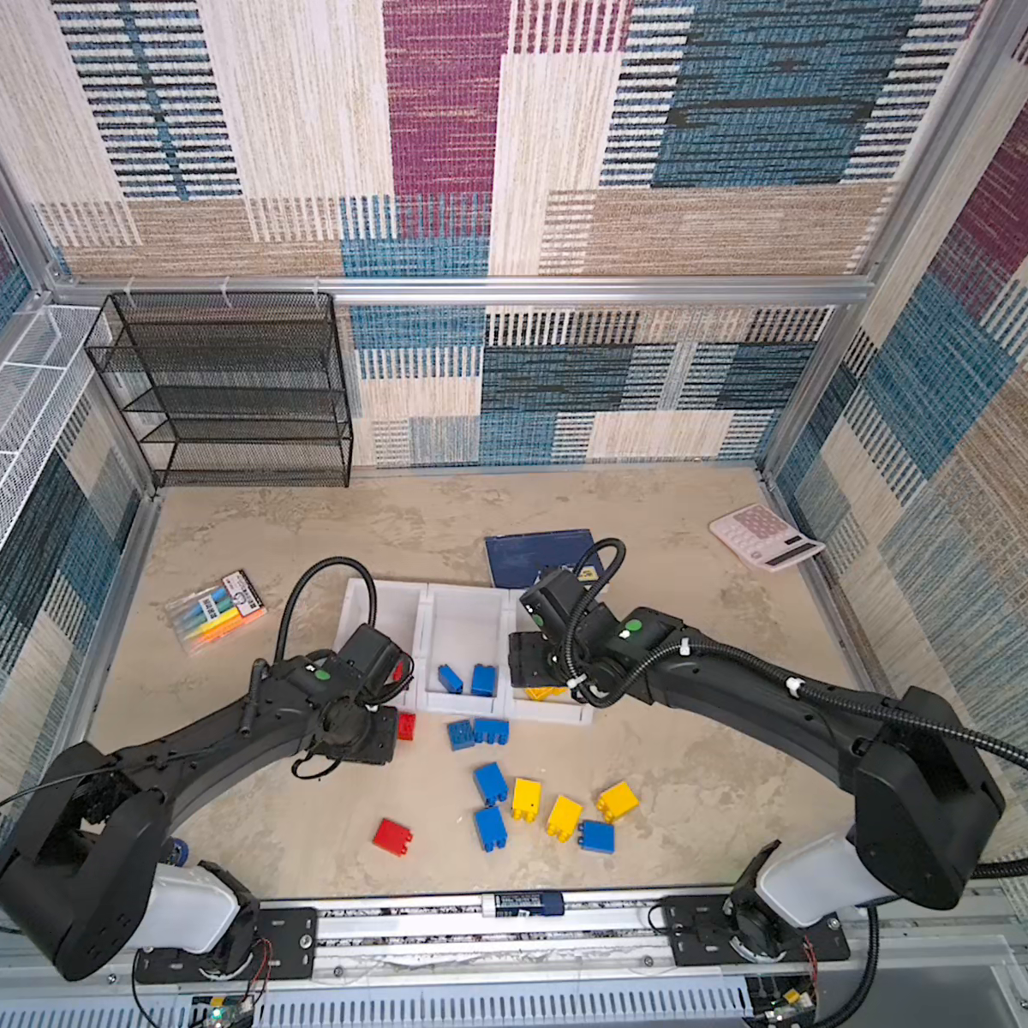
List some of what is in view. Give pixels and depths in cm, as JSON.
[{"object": "pink calculator", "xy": [773, 543], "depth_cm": 108.8}, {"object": "blue lego brick", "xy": [489, 779], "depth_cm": 85.6}, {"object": "blue lego brick", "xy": [600, 837], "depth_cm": 81.7}, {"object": "aluminium front rail", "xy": [599, 947], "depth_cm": 74.8}, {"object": "blue lego brick", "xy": [493, 833], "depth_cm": 80.6}, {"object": "yellow lego brick", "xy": [566, 814], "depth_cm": 81.1}]
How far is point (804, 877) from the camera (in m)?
0.587
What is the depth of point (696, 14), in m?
0.717
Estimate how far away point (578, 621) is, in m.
0.657
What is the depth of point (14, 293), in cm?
89.3
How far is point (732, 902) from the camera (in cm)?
69.3
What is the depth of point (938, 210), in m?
0.844
